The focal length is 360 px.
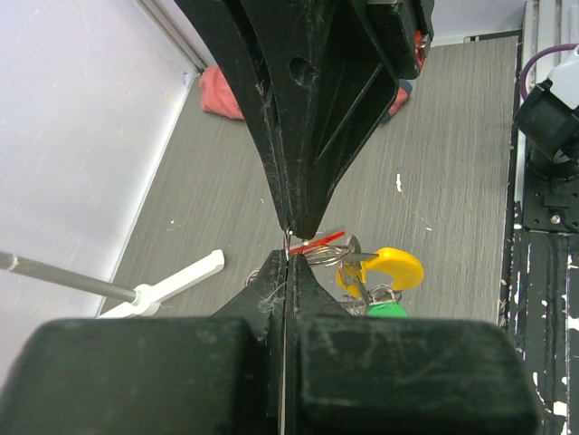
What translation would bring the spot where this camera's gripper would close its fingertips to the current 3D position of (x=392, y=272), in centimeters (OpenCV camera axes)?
(5.2, 0.9, 2.3)

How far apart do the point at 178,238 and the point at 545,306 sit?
609mm

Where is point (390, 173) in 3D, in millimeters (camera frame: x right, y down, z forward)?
(164, -74, 575)

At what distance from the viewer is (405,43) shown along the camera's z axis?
0.124 meters

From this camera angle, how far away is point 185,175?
773 mm

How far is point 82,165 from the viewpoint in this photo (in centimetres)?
69.2

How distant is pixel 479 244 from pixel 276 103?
1.490ft

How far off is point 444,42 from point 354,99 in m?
0.625

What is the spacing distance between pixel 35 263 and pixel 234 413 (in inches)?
22.30

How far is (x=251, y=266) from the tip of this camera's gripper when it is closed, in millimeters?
474

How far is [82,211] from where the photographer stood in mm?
700

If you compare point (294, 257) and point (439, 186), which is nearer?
point (294, 257)

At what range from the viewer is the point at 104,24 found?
703 millimetres

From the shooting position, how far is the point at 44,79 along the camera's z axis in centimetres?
61.9

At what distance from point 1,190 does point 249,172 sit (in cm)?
41.8

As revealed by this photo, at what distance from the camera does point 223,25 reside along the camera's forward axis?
0.105 metres

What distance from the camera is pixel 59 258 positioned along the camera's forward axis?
668 mm

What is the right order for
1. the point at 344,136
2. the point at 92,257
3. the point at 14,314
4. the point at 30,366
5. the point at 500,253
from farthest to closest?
the point at 92,257, the point at 14,314, the point at 500,253, the point at 344,136, the point at 30,366

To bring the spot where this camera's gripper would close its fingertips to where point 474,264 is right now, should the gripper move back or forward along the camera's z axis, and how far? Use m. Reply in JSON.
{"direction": "forward", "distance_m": 0.325}

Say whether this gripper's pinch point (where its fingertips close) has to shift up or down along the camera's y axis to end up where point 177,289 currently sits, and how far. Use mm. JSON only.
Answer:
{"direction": "down", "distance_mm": 111}

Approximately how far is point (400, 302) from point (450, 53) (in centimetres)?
44.3

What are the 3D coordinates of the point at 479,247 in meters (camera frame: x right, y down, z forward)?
(0.258, 0.039, 0.480)

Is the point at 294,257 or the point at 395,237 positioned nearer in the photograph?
the point at 294,257

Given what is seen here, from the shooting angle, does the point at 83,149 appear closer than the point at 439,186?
No

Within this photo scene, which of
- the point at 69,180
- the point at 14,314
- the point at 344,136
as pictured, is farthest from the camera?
the point at 69,180

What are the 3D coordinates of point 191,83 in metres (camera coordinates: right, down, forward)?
(-0.251, -0.345, 0.900)

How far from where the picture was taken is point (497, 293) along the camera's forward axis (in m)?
0.451
